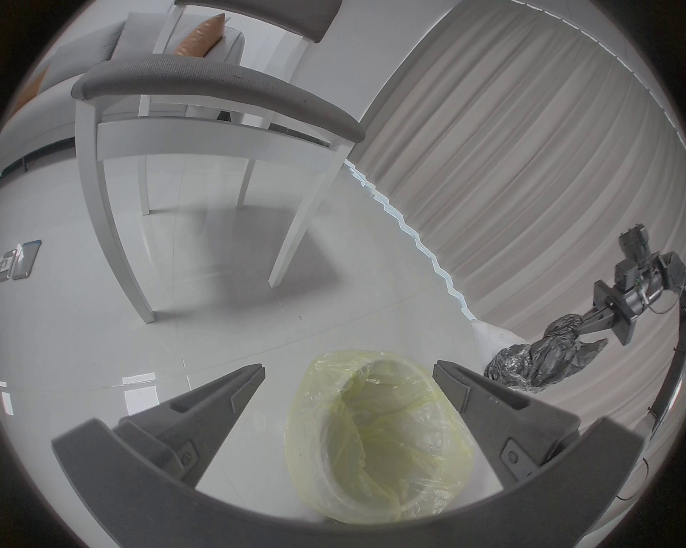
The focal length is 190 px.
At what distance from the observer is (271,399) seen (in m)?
0.339

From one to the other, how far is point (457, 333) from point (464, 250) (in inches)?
23.25

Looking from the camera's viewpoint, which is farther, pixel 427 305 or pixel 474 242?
pixel 474 242

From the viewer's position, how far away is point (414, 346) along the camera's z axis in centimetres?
67.3

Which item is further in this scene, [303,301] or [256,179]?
[256,179]

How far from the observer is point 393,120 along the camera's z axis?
1373mm

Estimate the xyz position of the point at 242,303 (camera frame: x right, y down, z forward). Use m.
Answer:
(-0.260, 0.073, 0.437)

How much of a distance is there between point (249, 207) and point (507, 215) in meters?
1.463

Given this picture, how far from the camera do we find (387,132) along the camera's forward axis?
1.445 m

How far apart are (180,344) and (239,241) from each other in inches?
13.97

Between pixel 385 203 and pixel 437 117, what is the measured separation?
874mm

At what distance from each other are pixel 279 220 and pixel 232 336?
493 millimetres

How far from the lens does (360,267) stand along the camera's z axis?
0.800 meters

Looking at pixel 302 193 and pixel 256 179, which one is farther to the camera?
pixel 302 193

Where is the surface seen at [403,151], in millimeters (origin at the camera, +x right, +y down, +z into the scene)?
(519, -1082, 1380)

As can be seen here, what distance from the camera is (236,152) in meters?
0.176

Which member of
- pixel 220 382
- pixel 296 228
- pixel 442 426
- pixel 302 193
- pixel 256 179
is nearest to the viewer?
pixel 220 382

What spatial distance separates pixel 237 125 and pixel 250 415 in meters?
0.483

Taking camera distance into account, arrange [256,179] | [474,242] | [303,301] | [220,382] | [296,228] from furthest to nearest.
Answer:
[474,242] → [256,179] → [303,301] → [296,228] → [220,382]

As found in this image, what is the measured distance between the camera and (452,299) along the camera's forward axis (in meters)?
1.147

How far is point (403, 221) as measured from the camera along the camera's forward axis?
148.6 cm

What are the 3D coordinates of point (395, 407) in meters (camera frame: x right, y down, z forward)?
(0.098, 0.252, 0.298)

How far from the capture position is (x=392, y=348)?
1.997 feet
